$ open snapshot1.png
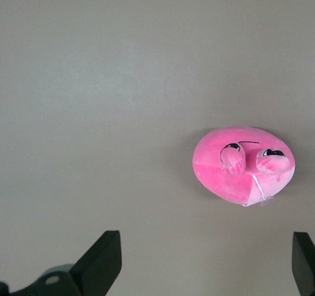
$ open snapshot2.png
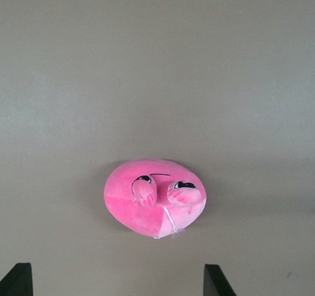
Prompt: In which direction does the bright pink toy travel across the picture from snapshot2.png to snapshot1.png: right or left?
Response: right

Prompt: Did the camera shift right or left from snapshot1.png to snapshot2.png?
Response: right

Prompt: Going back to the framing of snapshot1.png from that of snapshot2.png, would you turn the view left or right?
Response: left

